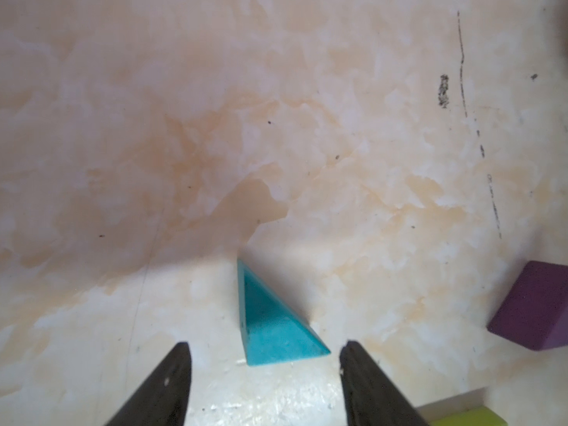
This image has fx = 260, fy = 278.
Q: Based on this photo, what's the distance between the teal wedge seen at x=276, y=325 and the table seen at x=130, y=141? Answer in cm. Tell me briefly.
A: I get 11 cm.
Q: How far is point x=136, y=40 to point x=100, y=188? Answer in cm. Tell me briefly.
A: approx 7 cm
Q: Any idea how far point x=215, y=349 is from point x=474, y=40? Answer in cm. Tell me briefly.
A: Estimated: 25 cm.
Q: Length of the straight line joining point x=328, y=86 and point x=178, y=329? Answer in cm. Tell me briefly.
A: Looks like 15 cm.
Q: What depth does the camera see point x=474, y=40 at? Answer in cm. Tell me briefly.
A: The camera is 18 cm from point x=474, y=40.
